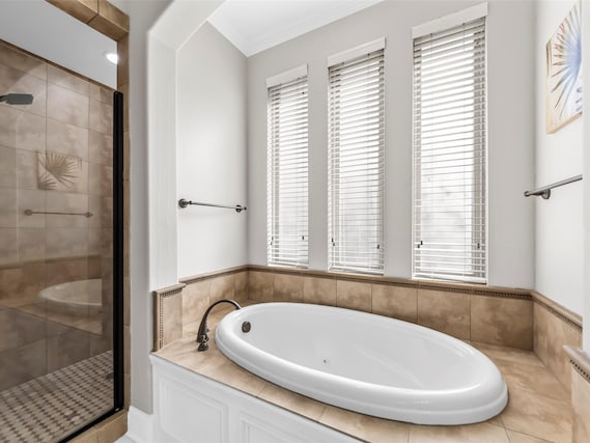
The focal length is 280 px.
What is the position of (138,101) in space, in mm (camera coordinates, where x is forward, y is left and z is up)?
(1471, 839, 642)

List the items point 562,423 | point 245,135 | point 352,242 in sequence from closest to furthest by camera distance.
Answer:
point 562,423 < point 352,242 < point 245,135

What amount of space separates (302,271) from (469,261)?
1130mm

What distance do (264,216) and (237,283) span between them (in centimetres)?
62

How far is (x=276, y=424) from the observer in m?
1.07

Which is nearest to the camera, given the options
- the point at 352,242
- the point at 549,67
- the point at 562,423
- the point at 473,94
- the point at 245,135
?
the point at 562,423

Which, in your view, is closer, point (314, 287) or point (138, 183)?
point (138, 183)

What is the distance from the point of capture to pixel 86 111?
1.40 meters

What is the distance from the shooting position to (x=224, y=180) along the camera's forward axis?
2277 mm

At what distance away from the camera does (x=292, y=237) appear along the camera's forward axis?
2377mm

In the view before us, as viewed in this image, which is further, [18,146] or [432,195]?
[432,195]

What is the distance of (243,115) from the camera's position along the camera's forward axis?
98.3 inches

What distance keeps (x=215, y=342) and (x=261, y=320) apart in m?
0.47

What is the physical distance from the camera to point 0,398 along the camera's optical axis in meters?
1.13

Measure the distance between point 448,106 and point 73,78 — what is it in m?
2.10

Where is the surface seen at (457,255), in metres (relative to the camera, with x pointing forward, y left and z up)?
(1.80, -1.00, -0.21)

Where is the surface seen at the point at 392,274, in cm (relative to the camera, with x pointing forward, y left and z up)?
(195, -65, -36)

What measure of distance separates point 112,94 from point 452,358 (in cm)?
227

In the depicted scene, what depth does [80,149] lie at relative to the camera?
54.7 inches

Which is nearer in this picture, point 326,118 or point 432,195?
point 432,195

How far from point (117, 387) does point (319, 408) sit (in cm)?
121

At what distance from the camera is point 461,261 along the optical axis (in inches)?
70.9

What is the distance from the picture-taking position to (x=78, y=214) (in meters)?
1.39
